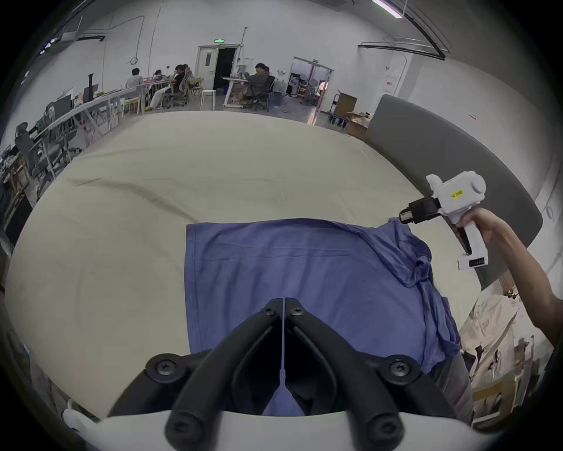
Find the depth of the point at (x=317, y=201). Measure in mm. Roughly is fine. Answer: 424 mm.
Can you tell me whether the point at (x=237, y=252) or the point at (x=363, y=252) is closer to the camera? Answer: The point at (x=237, y=252).
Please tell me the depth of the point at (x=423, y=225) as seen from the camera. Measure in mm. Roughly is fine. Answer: 521 mm.
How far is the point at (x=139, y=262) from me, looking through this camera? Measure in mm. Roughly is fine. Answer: 205 mm.
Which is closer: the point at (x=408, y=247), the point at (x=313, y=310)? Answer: The point at (x=313, y=310).
